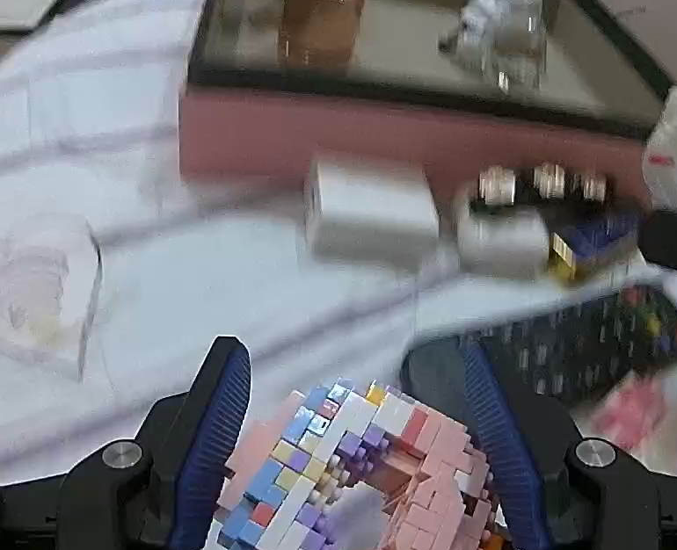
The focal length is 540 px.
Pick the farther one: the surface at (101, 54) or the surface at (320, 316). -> the surface at (101, 54)
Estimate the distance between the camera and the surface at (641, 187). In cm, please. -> 25.7 centimeters
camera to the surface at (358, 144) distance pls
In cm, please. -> 22.0 centimeters
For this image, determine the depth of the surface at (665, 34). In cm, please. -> 124.9 centimeters
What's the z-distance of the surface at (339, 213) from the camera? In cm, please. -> 20.3 centimeters
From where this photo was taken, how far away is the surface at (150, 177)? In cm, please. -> 21.9 centimeters
